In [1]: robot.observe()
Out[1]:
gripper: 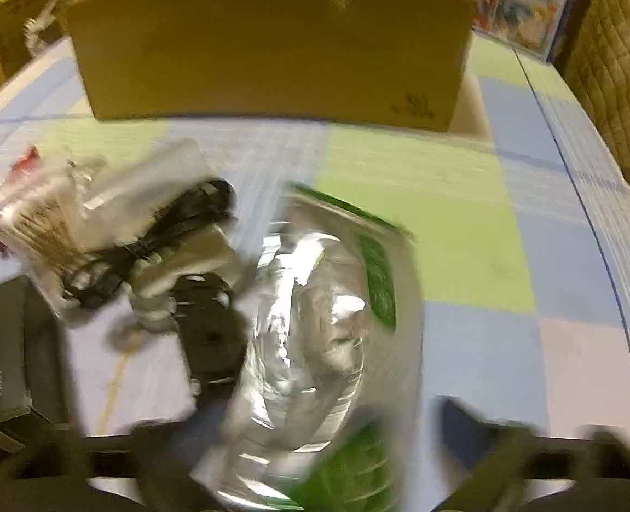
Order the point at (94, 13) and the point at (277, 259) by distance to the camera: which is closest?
point at (277, 259)
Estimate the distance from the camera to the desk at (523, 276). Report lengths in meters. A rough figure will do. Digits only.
0.24
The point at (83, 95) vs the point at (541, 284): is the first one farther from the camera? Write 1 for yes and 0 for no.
1
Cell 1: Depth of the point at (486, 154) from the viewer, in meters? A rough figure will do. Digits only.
0.32
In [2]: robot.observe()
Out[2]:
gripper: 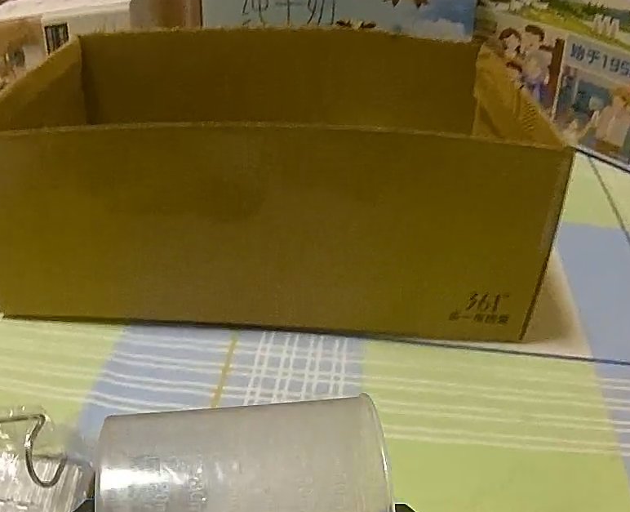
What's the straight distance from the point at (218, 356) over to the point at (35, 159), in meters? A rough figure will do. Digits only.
0.15
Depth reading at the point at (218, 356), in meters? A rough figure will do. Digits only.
0.34
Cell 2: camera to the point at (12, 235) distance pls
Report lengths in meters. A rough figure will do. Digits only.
0.32
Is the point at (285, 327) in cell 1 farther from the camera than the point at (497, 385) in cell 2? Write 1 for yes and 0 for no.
0
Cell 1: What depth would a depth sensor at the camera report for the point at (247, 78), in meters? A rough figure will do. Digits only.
0.31
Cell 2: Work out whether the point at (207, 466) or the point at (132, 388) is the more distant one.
point at (132, 388)
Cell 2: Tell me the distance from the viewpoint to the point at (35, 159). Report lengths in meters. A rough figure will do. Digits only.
0.29
